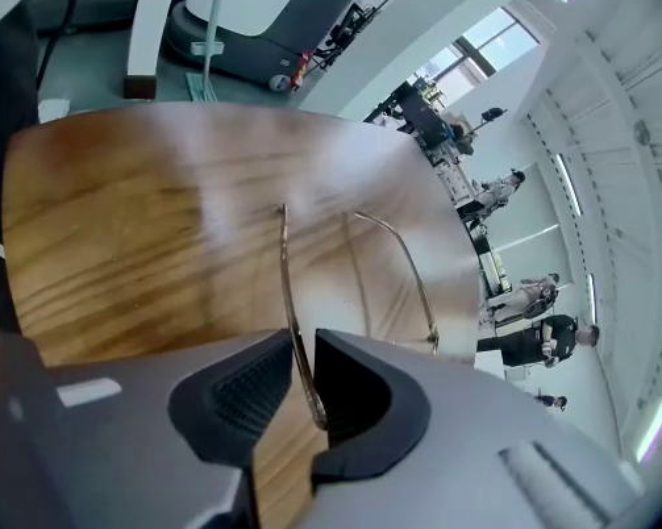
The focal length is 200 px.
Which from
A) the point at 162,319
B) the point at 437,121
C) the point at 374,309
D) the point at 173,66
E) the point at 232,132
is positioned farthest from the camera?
the point at 437,121

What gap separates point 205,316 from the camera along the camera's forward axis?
0.10 meters

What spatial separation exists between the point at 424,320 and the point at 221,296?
26.8 centimetres

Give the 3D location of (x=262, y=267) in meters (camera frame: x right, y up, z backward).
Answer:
(-0.048, -0.003, -0.135)

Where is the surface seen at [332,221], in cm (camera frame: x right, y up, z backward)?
(0.2, 4.3, -19.7)

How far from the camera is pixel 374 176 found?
29.6cm

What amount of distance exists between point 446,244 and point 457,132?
7.773 feet

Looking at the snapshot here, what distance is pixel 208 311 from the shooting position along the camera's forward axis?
0.10 meters

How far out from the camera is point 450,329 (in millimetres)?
343

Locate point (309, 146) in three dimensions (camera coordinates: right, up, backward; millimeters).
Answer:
(-23, 139, -208)

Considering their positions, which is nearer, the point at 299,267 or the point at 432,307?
the point at 299,267

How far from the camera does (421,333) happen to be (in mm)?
265

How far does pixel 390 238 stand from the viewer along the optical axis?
269 mm

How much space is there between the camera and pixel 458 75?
340.4 centimetres

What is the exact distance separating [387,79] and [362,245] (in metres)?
0.97

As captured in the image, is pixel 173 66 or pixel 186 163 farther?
pixel 173 66

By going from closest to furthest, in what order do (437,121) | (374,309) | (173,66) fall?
1. (374,309)
2. (173,66)
3. (437,121)

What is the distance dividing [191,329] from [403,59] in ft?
3.60

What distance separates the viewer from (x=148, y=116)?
87mm

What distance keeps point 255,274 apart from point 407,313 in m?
0.20

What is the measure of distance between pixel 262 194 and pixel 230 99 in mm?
955

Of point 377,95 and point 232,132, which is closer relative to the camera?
point 232,132

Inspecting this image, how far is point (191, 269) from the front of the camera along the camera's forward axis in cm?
10.2
